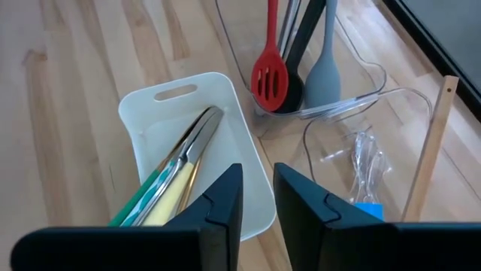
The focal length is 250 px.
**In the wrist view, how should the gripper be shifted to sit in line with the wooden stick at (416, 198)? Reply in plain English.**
19 cm right and 11 cm down should do it.

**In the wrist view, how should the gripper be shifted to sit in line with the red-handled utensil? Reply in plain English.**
3 cm right and 0 cm up should do it.

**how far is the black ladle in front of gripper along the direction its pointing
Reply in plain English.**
Roughly 25 cm ahead of the tips.

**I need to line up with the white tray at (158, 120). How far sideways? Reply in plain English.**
Roughly 12 cm left.

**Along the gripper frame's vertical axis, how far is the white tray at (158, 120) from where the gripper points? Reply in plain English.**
The up/down offset of the white tray at (158, 120) from the tool axis, in the gripper frame, is 5 cm down.

